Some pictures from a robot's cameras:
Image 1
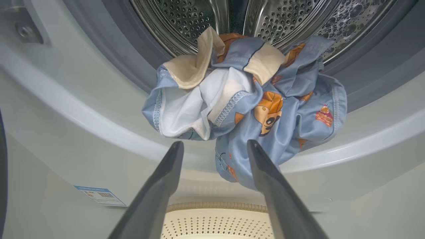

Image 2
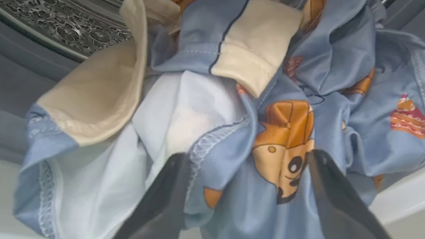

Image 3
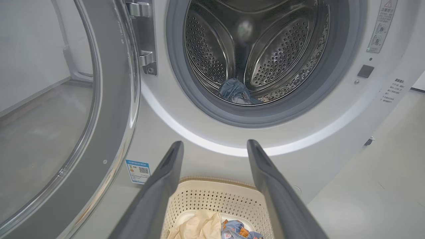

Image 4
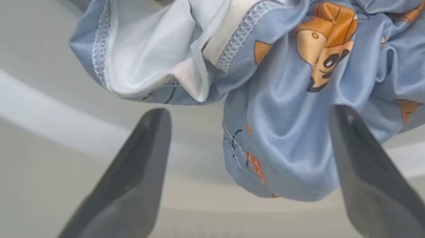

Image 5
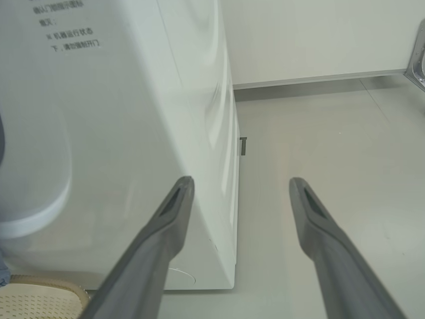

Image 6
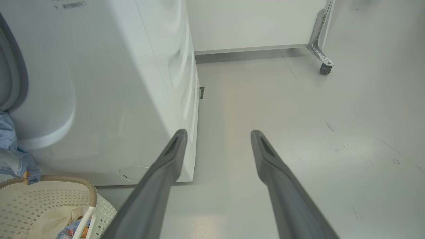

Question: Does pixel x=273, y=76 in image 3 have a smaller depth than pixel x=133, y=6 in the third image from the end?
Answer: No

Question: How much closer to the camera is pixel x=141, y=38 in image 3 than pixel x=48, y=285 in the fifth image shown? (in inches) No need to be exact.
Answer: 3

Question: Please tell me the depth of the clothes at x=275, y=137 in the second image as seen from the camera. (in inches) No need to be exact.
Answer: 5

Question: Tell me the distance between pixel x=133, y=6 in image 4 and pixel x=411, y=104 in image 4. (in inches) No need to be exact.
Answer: 6

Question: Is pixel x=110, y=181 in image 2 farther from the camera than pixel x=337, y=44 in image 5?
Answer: No

